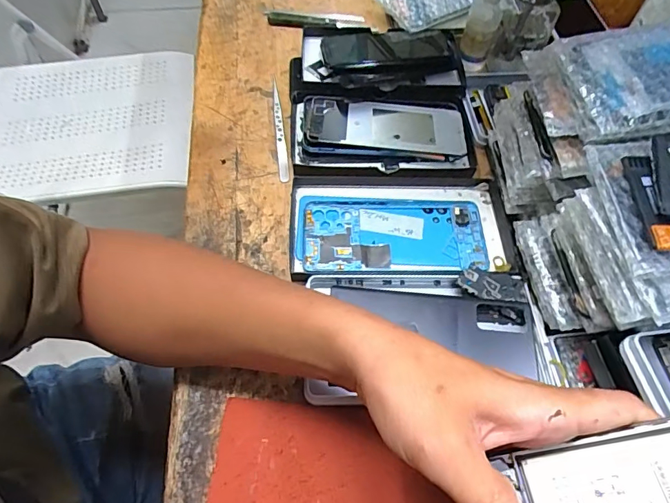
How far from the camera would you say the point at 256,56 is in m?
0.526

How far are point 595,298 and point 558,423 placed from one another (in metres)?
0.135

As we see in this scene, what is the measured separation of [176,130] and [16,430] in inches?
22.17

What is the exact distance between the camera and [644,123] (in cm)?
29.3

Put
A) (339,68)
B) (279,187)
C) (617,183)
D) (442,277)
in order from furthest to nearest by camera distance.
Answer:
(339,68) → (279,187) → (442,277) → (617,183)

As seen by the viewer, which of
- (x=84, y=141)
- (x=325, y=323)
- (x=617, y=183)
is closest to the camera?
(x=325, y=323)

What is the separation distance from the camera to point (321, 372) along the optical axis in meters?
0.268

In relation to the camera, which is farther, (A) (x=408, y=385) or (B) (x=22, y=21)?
(B) (x=22, y=21)

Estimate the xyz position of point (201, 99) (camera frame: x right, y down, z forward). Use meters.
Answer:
(-0.140, -0.159, 0.483)

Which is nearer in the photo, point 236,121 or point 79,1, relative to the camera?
point 236,121

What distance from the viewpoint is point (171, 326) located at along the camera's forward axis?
0.959ft

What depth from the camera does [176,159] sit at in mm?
805

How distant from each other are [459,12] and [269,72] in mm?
228

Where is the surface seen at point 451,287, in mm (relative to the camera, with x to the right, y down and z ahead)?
(98, 30, 385)

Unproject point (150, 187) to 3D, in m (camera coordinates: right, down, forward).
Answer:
(-0.308, -0.107, 0.770)

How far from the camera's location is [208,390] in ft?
1.103

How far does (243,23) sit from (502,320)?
0.445 meters

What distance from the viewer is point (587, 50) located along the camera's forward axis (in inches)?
12.44

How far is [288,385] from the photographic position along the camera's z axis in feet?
1.119

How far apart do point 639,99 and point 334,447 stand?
0.304m

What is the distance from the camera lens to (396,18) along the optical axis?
53.4 centimetres

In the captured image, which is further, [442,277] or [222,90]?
[222,90]

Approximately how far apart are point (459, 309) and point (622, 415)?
16.6cm
